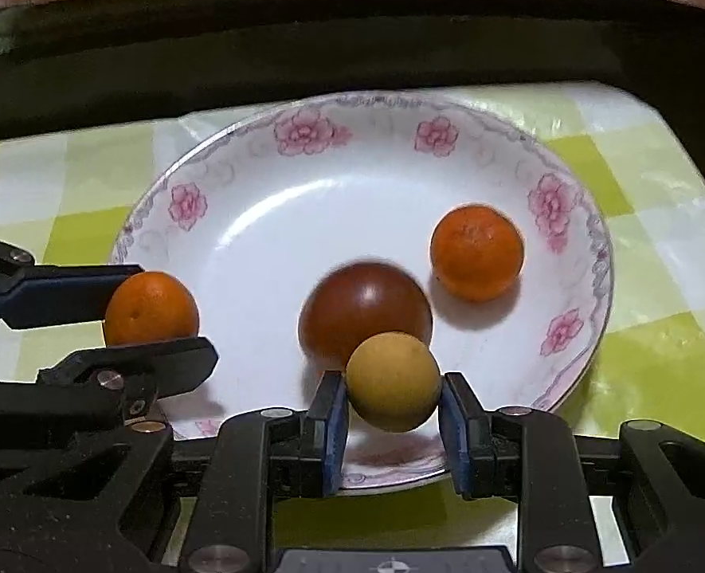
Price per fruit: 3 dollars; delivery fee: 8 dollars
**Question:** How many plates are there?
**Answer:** One plate

**Question:** Pick the nearer of pixel (233, 92) and the orange at (152, 308).
**Answer:** the orange at (152, 308)

**Question:** Estimate the real-world distance between the dark red round fruit at (366, 314) and the small tan round fruit at (393, 380).
**Answer:** 1.5 in

**Question:** For this image, determine the depth of the dark red round fruit at (366, 314).
**Answer:** 6.8 in

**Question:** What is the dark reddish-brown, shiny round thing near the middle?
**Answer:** It looks like a tomato or a similar smooth round fruit.

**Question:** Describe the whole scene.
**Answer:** A white plate with pink flowers sits on a green and white checked cloth, with round fruits on and above it. Black gripper jaws reach in from the bottom and hold a small tan ball-like item, while another black gripper on the left holds a small orange fruit.

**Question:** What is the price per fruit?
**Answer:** 3 dollars

**Question:** Is the small tan round fruit at (393, 380) nearer the camera than pixel (17, 25) is? True or false?
**Answer:** true

